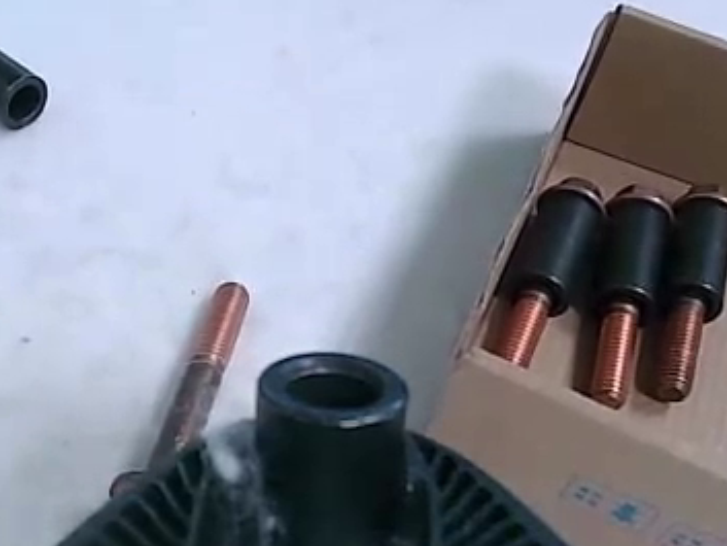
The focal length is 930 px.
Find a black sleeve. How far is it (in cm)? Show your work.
Pixel: (330, 528)
Edges: (263, 499), (402, 511)
Span in the image = √((402 − 263)² + (511 − 499)²) = 140 px
Real span ≈ 1.9 cm
Depth = focal length × real span / span in the image = 930 × 1.9 / 140 = 12.6 cm
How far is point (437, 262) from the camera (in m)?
0.256
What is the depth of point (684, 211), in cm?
25.5
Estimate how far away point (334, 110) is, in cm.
28.8
